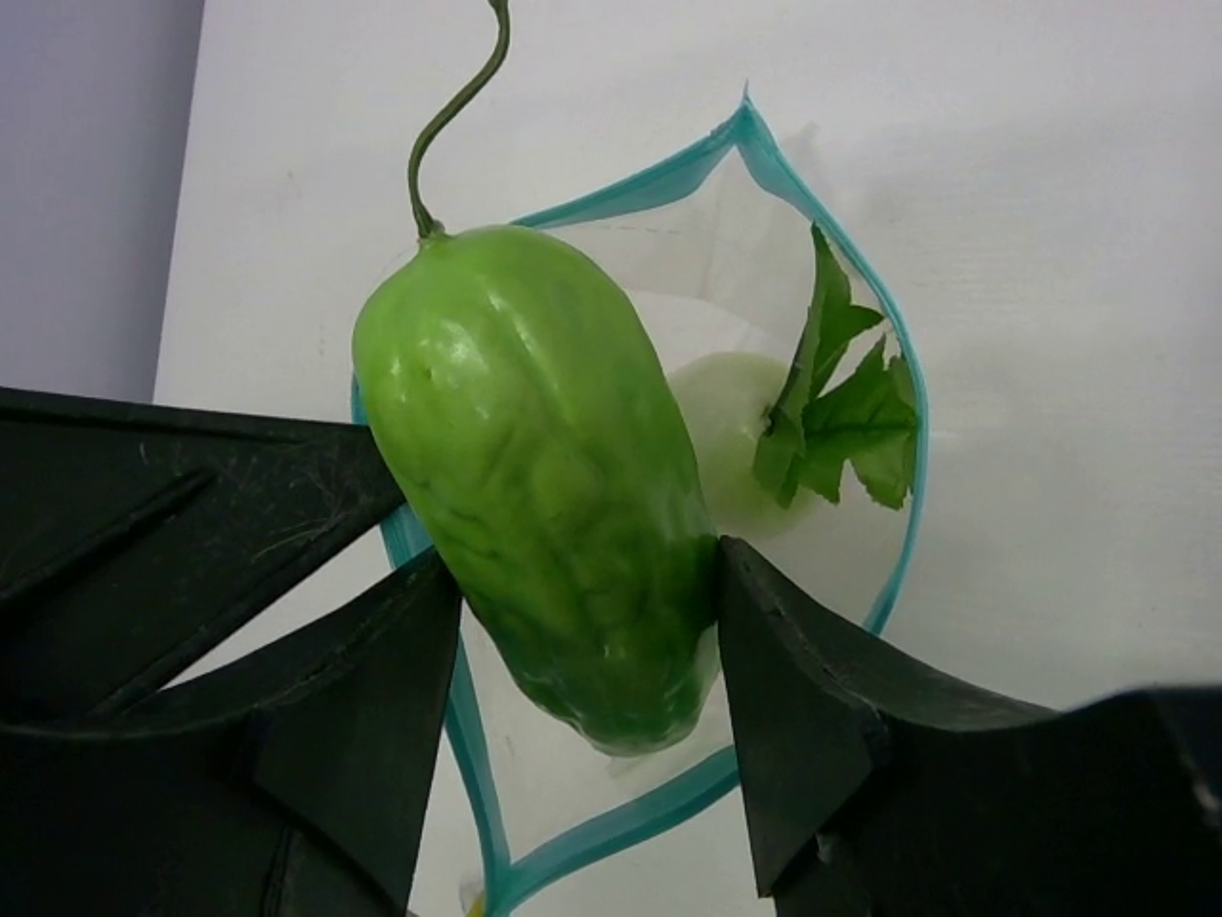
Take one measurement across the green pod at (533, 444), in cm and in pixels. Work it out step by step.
Actual span ≈ 4.5 cm
Opposite edges: (414, 509), (662, 375)
Span in the image = √((662 - 414)² + (509 - 375)²) = 282 px
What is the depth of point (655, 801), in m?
0.305
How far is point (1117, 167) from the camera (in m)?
0.234
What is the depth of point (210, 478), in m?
0.125
